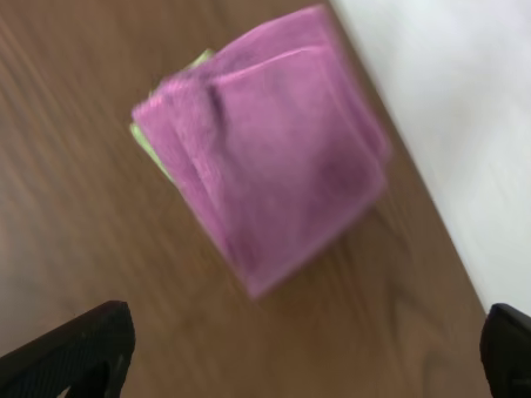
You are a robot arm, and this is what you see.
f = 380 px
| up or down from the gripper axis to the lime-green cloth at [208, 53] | up |
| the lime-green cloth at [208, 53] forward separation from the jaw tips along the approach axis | 0.281 m |
